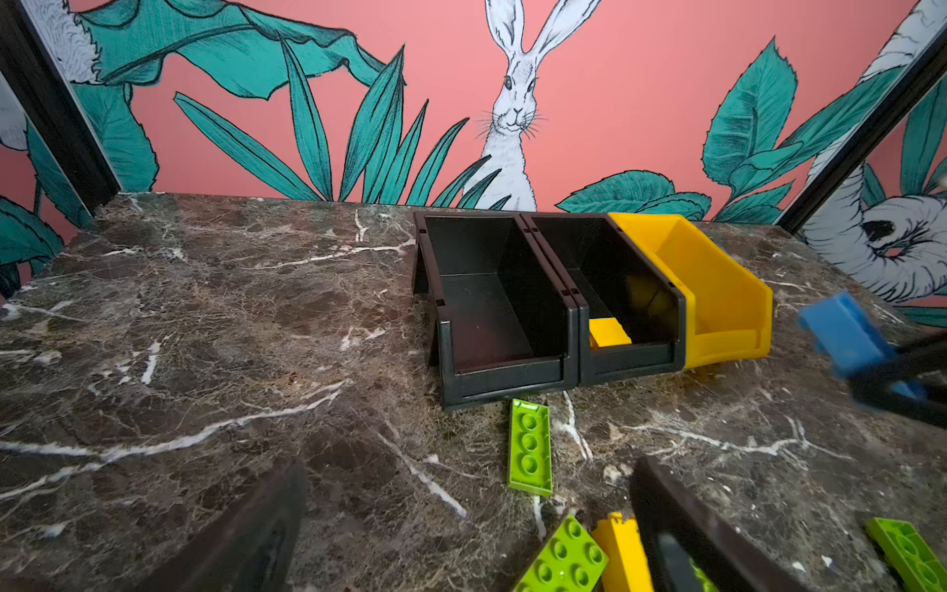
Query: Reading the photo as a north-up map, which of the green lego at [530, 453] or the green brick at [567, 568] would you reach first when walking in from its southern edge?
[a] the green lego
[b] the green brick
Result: [b]
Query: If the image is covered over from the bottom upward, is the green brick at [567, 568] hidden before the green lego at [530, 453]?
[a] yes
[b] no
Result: [a]
